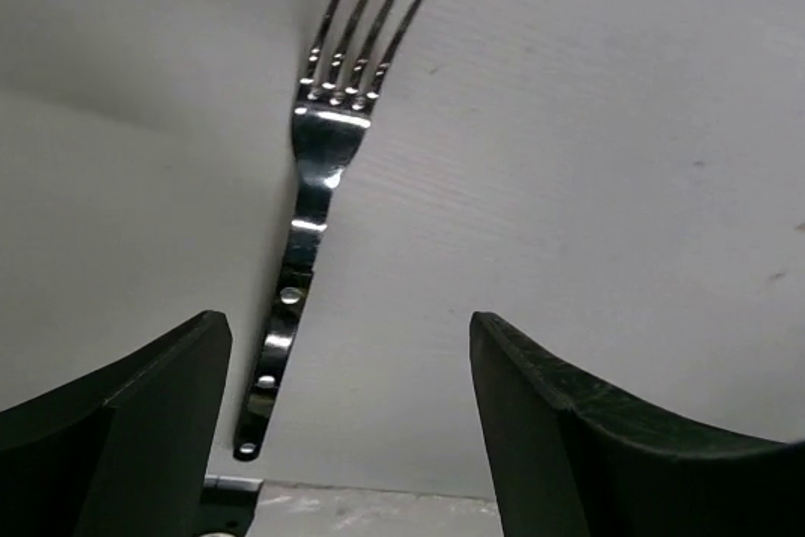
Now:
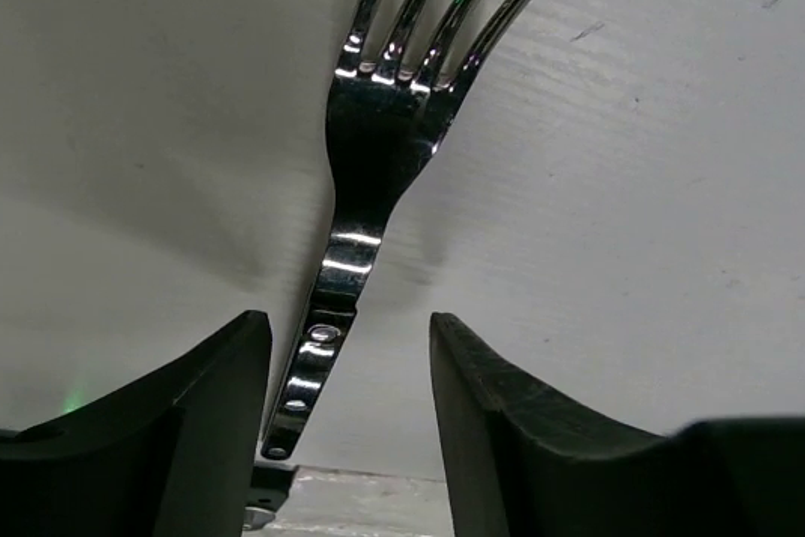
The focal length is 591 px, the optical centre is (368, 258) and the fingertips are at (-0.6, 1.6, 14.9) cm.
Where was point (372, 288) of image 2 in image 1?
[322, 253]
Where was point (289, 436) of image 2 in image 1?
[260, 424]
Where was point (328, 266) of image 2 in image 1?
[295, 228]
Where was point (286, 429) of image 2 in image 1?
[257, 415]
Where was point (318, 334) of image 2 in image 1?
[286, 298]
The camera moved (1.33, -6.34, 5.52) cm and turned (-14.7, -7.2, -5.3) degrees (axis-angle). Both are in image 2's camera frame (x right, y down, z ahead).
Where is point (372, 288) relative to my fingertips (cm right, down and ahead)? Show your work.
In image 1: (322, 253)
Lens distortion: small
Corrected for the turn = (322, 253) rotated by (14.7, 7.2, 5.3) degrees = (404, 97)
Parallax in y = 97 − 288 = -191 px
Pixels from centre = 97 − 258 = -161 px
Depth = (focal length × move down − pixels from centre × move ahead) / parallax = (591 × (-6.34) − (-161) × 5.52) / (-191) = (-3746.94 − (-888.72)) / (-191) = -2858.22 / (-191) = 15.0 cm
Right of the camera = (x − centre x) × depth / focal length = (372 − 368) × 15.0 / 591 = 0.1 cm
Down from the camera = (y − centre y) × depth / focal length = (288 − 258) × 15.0 / 591 = 0.8 cm
From the fingertips = (right, down, depth) − fingertips = (0.1, 0.8, 15.0) − (-0.6, 1.6, 14.9) = (0.7, -0.8, 0.1) cm
If I closed now, would that point be between the fingertips? maybe
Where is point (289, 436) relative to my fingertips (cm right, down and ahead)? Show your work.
In image 1: (260, 424)
Lens distortion: small
Corrected for the turn = (260, 424) rotated by (14.7, 7.2, 5.3) degrees = (331, 260)
Parallax in y = 260 − 436 = -176 px
Pixels from centre = 260 − 258 = 2 px
Depth = (focal length × move down − pixels from centre × move ahead) / parallax = (591 × (-6.34) − 2 × 5.52) / (-176) = (-3746.94 − 11.04) / (-176) = -3757.98 / (-176) = 21.4 cm
Right of the camera = (x − centre x) × depth / focal length = (289 − 368) × 21.4 / 591 = -2.9 cm
Down from the camera = (y − centre y) × depth / focal length = (436 − 258) × 21.4 / 591 = 6.4 cm
From the fingertips = (right, down, depth) − fingertips = (-2.9, 6.4, 21.4) − (-0.6, 1.6, 14.9) = (-2.3, 4.8, 6.5) cm
If I closed now, would that point be between the fingertips? no
